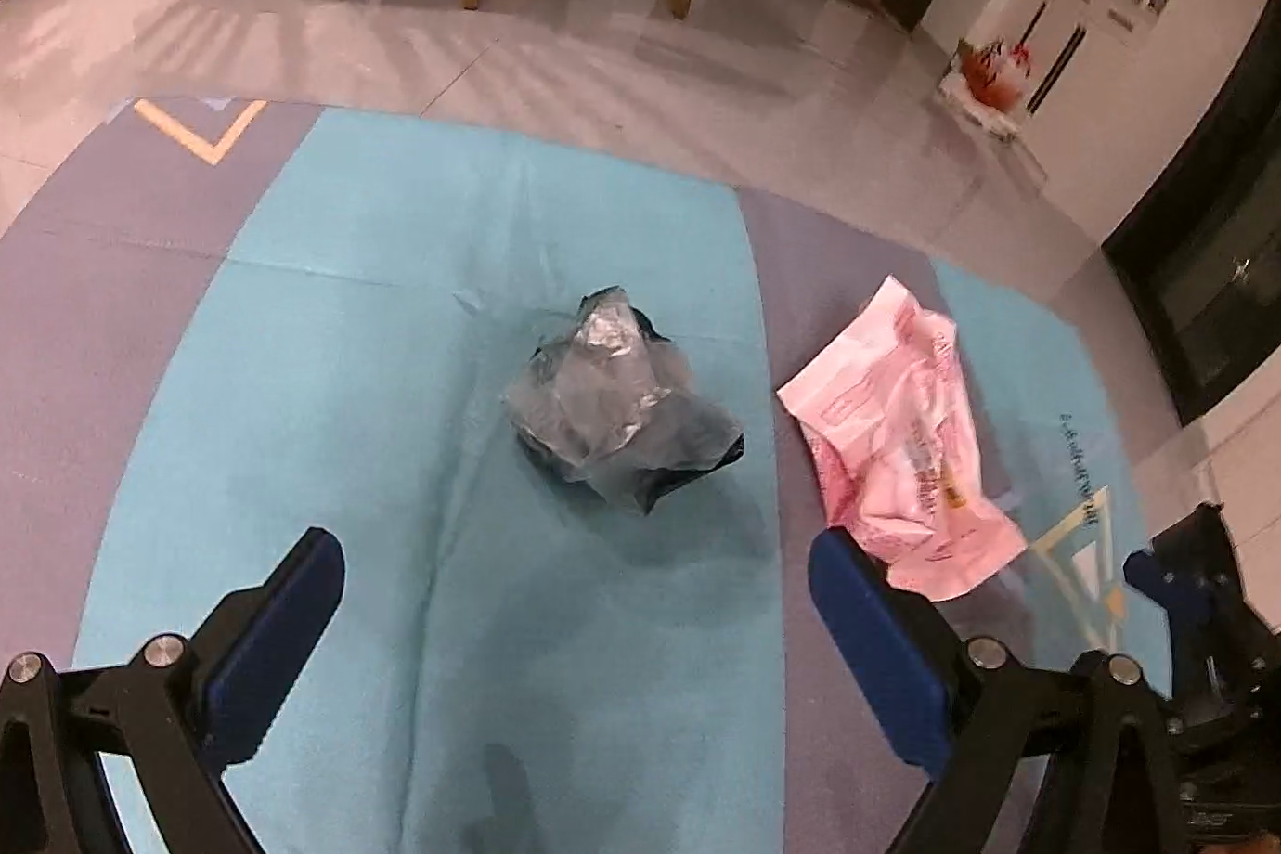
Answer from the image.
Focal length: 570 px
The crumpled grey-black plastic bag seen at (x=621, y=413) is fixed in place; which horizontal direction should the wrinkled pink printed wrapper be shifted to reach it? left
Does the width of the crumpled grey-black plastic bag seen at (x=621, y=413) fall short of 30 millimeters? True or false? false
